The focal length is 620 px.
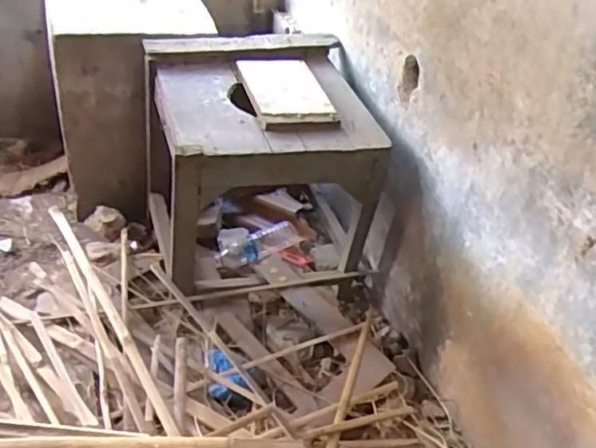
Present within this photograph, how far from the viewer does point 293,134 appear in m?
1.176

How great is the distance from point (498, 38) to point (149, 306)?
0.837 m

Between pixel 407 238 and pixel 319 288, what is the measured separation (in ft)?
0.903

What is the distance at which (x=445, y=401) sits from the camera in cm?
118.6

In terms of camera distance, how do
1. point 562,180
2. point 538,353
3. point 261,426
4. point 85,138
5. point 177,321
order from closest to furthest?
point 562,180
point 538,353
point 261,426
point 177,321
point 85,138

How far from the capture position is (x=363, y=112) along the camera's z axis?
126.2 cm

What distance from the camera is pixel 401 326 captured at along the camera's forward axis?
1.341 m

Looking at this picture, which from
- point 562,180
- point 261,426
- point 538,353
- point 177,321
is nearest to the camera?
point 562,180

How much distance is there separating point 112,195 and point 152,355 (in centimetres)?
54.9

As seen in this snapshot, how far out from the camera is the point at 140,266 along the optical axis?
1357mm

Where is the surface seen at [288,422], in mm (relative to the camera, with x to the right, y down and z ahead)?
(-18, 354, 1106)

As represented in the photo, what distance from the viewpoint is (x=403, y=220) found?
128.9 centimetres

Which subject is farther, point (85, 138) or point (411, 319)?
point (85, 138)

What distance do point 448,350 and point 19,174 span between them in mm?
1157

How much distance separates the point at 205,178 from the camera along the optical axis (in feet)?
3.683

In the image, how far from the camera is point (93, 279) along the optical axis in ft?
4.151

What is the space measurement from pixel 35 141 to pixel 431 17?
107.7cm

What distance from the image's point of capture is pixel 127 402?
108.6 centimetres

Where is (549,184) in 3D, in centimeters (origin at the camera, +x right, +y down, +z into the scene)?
(36.2, -5.7, 89.1)

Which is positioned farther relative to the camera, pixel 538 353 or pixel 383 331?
pixel 383 331

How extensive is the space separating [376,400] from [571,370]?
0.393 metres

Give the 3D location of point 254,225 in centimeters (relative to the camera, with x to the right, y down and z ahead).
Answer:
(-11.0, 0.3, 156.5)

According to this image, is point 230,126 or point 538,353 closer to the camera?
point 538,353
